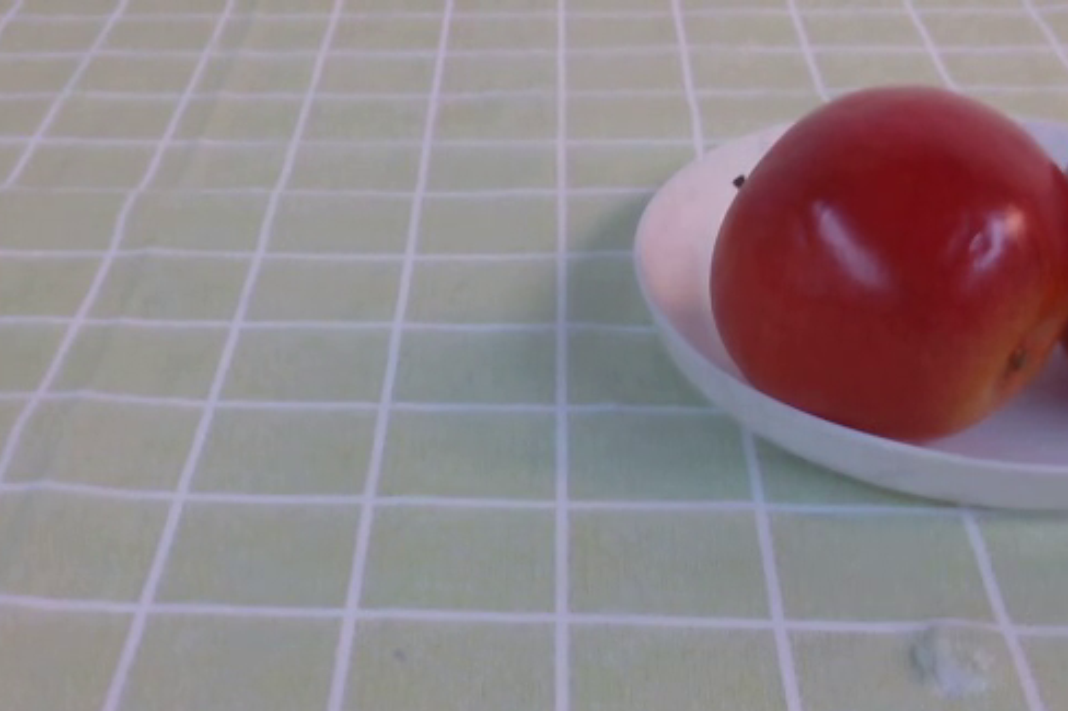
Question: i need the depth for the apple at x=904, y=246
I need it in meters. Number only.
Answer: 0.284

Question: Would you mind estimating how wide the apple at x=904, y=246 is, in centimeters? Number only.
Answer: 7.9

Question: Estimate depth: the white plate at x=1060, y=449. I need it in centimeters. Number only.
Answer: 32.7

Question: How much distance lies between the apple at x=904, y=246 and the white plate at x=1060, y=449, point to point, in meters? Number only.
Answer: 0.080

